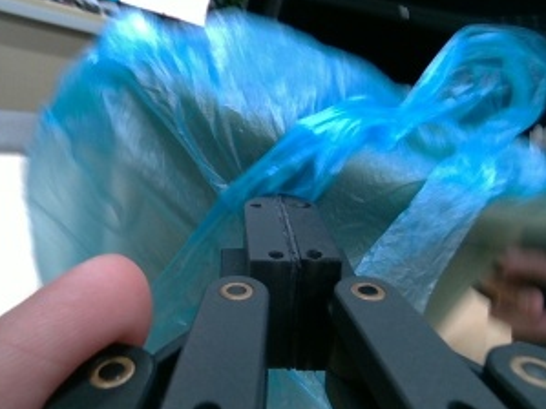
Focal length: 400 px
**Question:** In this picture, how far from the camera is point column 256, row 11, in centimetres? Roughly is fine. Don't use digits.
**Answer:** one hundred fifty-five centimetres

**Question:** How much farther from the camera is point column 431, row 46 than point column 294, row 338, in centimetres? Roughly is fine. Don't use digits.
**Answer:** one hundred sixteen centimetres

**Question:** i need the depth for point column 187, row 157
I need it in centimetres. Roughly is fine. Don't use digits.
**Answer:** fifteen centimetres

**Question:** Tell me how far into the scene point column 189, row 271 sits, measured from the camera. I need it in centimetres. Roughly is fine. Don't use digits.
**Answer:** fifteen centimetres

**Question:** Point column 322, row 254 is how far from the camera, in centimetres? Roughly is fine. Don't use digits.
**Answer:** eight centimetres

